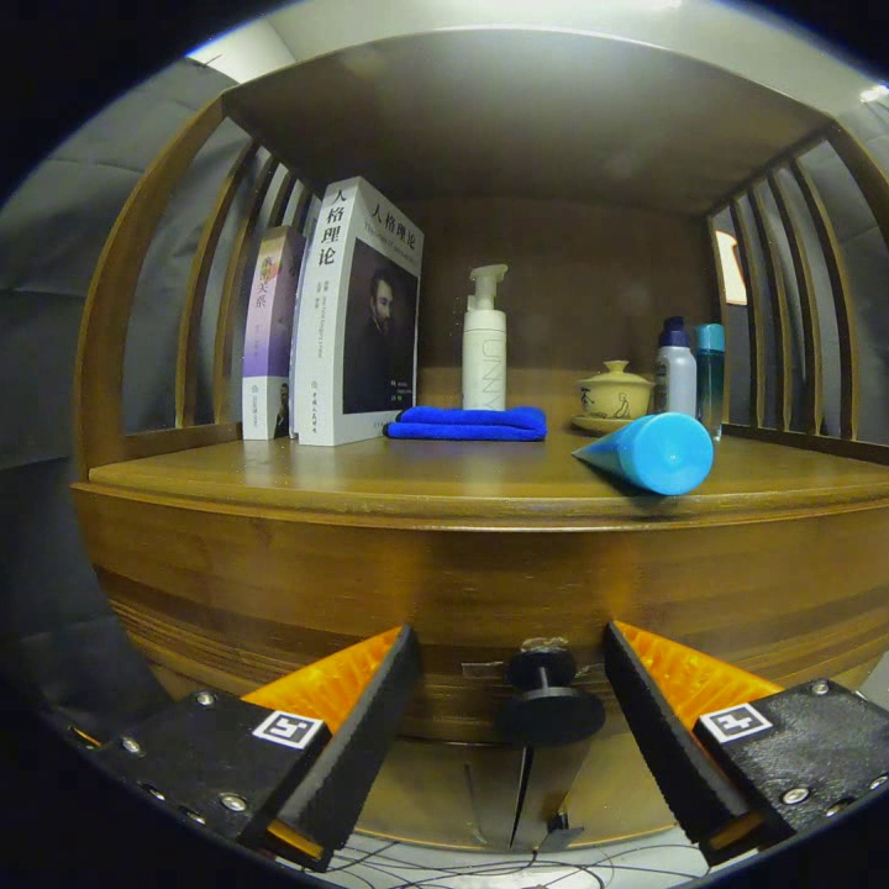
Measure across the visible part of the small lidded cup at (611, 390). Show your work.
True span ≈ 6.9 cm
Opposite edges: (579, 390), (650, 390)
Apparent span = 650 − 579 = 71 px
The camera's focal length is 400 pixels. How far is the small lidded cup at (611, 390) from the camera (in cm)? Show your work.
Distance = focal length × true span / apparent span = 400 × 6.9 / 71 = 38.9 cm
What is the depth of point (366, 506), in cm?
13.9
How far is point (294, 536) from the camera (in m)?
0.134
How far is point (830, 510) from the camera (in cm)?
13.7
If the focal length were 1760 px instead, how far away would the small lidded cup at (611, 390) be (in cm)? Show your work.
Distance = focal length × true span / apparent span = 1760 × 6.9 / 71 = 171.0 cm
